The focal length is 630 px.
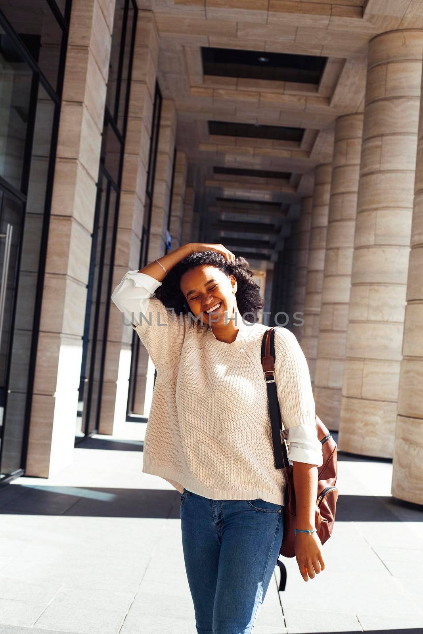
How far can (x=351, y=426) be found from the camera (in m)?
12.2

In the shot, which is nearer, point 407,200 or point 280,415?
point 280,415

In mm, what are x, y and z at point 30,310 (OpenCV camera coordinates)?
(-2147, -73, 7504)

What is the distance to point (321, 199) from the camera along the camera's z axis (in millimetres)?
22328

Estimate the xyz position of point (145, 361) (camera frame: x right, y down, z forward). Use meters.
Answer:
(-1.72, 1.15, 16.52)

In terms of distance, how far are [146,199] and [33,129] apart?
28.0ft

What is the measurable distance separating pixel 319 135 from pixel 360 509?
582 inches

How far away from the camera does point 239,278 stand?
8.59 ft

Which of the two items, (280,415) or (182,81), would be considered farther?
(182,81)

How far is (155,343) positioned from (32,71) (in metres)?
5.54

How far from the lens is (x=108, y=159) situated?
11180 millimetres

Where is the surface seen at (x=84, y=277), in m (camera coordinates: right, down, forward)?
(-1.69, -0.52, 8.45)

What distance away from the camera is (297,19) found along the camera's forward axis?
12.7m

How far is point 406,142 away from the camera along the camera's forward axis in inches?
465

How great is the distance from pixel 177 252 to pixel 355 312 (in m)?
10.2

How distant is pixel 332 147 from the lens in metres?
20.9

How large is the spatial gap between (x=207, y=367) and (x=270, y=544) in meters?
0.63

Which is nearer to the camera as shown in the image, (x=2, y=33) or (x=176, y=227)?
(x=2, y=33)

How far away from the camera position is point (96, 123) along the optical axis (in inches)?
336

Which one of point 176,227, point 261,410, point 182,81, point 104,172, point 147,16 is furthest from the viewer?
point 176,227

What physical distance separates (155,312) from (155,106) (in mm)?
15029

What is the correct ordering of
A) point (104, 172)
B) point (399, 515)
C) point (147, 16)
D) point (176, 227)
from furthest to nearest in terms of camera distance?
point (176, 227) → point (147, 16) → point (104, 172) → point (399, 515)

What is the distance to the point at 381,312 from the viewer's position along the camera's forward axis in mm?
11969
